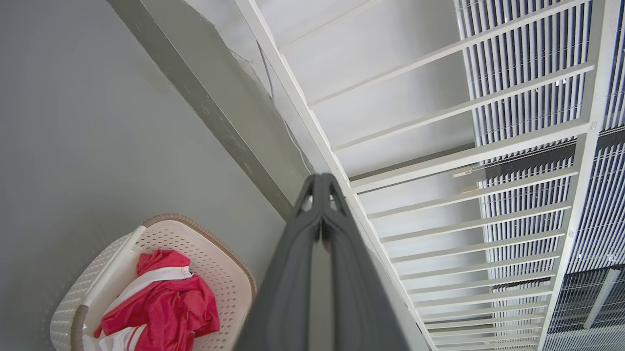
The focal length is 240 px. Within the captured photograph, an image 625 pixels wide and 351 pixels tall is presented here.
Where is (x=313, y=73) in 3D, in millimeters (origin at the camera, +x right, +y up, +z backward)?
(6, 370, -927)

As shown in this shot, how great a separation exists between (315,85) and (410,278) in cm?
112.9

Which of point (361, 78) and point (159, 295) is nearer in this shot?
point (159, 295)

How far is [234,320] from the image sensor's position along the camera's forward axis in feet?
1.479

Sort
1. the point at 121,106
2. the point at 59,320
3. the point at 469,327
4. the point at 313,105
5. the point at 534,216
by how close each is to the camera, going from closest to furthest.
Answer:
1. the point at 59,320
2. the point at 121,106
3. the point at 313,105
4. the point at 534,216
5. the point at 469,327

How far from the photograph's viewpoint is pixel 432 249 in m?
1.282

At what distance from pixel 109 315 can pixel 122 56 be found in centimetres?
50.7

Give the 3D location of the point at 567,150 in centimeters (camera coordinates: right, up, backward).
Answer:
(90.7, 6.5, -80.0)

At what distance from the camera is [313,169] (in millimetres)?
1122

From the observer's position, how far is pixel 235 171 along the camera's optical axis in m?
0.734

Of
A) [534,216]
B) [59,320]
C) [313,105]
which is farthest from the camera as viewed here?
[534,216]

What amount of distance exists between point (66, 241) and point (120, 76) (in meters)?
0.341

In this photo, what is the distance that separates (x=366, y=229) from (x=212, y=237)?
30.42 inches

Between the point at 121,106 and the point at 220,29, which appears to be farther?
the point at 220,29

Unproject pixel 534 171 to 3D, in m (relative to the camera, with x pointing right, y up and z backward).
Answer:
(0.843, -0.011, -0.868)

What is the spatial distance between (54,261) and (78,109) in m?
0.256

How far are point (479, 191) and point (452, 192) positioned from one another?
201 millimetres

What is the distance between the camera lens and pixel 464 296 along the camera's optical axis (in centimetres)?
134.2

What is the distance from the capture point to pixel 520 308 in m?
1.223

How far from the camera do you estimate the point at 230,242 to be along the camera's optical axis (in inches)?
24.94

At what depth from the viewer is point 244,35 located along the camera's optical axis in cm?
79.0

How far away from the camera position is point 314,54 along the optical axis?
0.884 metres
